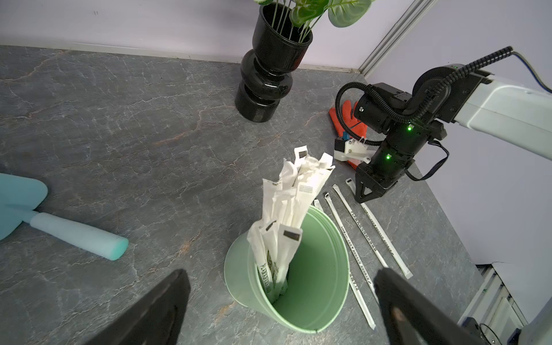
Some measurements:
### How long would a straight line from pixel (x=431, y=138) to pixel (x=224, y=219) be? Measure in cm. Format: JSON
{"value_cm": 34.8}

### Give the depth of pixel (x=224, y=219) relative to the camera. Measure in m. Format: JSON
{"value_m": 0.321}

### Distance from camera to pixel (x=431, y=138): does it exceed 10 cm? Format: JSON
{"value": true}

